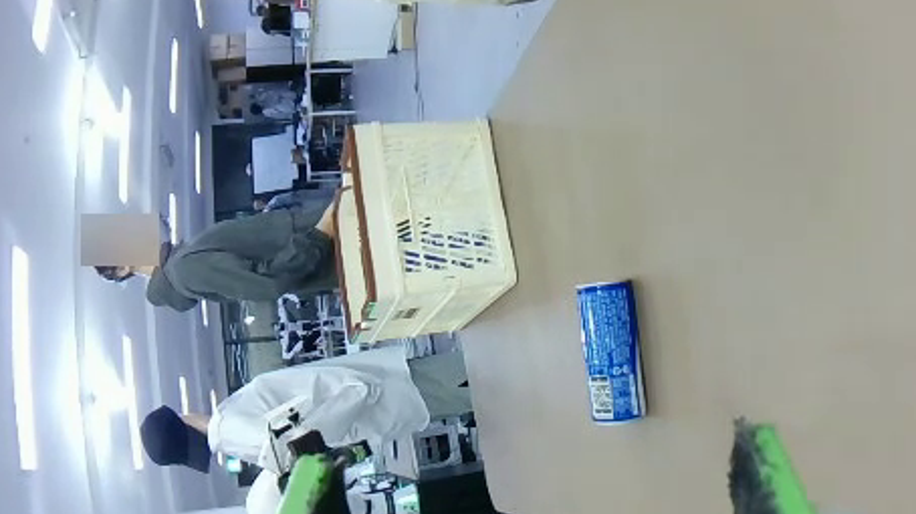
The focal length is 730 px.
1. Compute the depth of the can in camera coordinates.
approx. 66.3 centimeters
2. Compute the depth of the basket in camera coordinates.
approx. 96.0 centimeters
3. What's the overall length of the can?
approx. 13.3 centimeters
